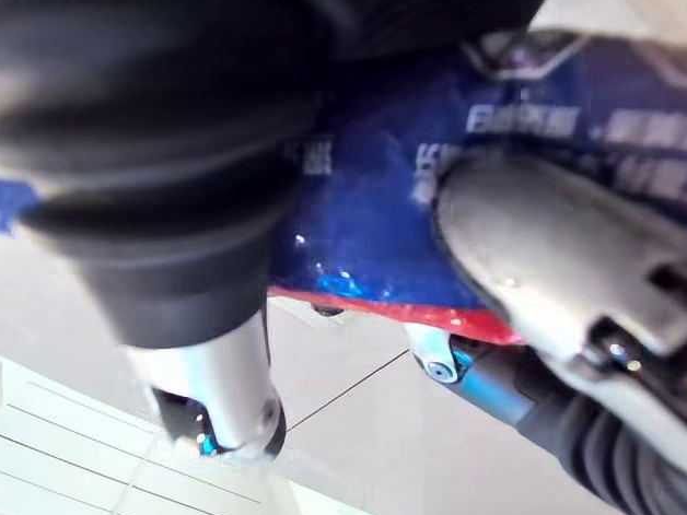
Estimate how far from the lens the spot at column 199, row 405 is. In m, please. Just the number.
0.081

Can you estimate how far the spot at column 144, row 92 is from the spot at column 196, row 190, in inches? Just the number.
0.6

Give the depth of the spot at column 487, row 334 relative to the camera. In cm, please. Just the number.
6.8

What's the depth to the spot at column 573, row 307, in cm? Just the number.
4.2

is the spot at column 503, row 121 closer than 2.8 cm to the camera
no

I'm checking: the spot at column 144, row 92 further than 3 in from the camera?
no

